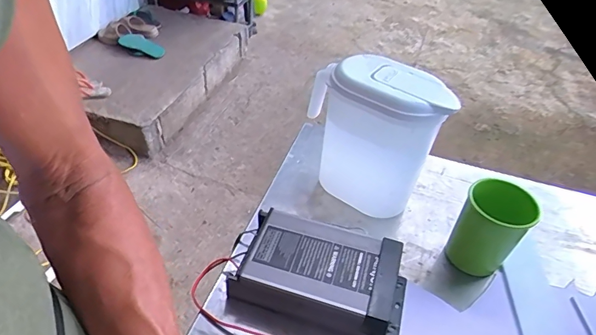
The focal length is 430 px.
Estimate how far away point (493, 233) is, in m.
0.476
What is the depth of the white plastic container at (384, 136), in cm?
55.2
